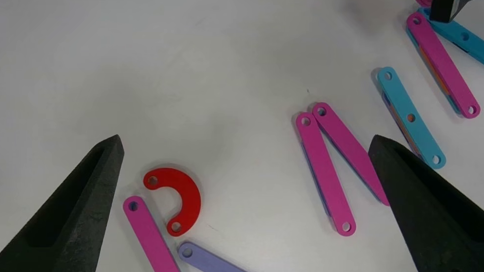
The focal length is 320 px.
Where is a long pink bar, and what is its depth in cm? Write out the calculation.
Pixel: (418, 25)
Opposite edges: (411, 15), (474, 117)
Apparent size = sqrt((474 - 411)^2 + (117 - 15)^2) = 120 px
Actual size: about 13.0 cm
Depth = focal length * actual size / apparent size = 320 * 13.0 / 120 = 34.7 cm
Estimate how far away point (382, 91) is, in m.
0.338
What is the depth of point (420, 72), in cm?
34.4
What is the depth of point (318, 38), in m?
0.339
